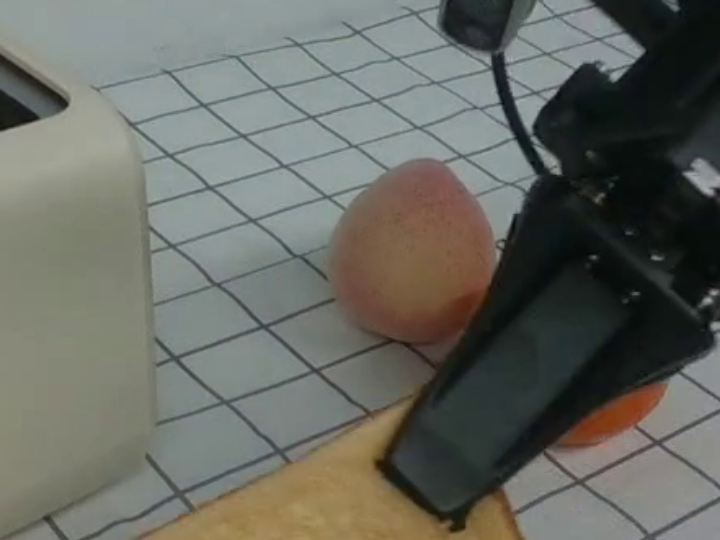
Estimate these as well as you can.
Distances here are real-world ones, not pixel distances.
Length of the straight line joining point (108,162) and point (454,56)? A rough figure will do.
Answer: They're about 20 inches apart.
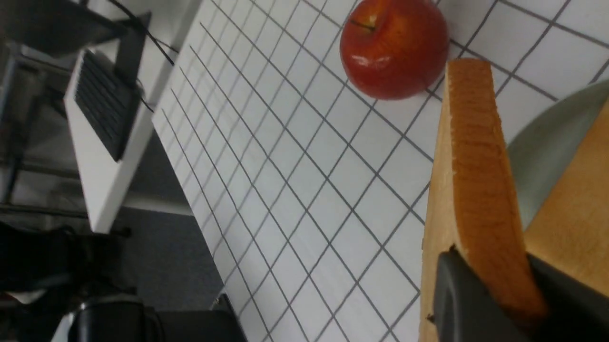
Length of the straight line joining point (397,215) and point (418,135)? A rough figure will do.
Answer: They're about 3 inches apart.
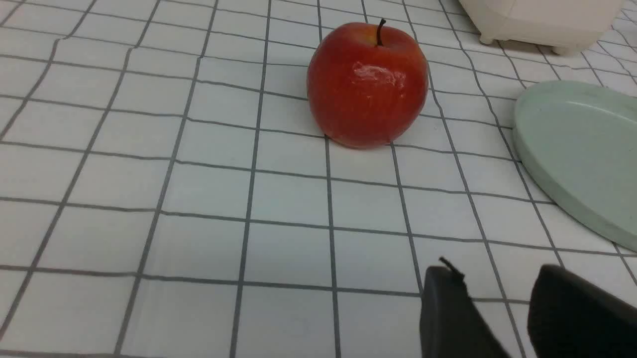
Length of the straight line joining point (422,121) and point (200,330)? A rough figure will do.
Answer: They're about 9 inches apart.
